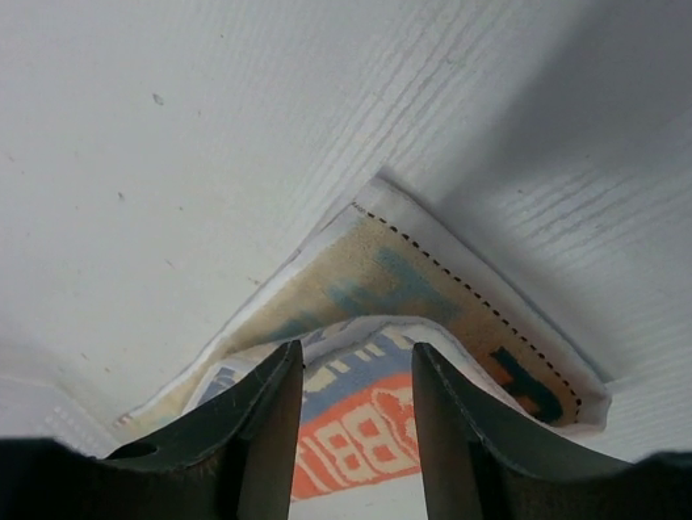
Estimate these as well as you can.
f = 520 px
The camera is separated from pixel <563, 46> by 12.3cm.
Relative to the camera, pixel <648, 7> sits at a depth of 11.1cm.
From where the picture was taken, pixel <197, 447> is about 7.2cm away.
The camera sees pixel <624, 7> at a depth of 11.2cm.
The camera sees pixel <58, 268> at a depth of 34.8cm.
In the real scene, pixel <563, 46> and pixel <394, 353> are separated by 13.2cm, point to point.
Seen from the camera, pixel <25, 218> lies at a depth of 32.5cm.
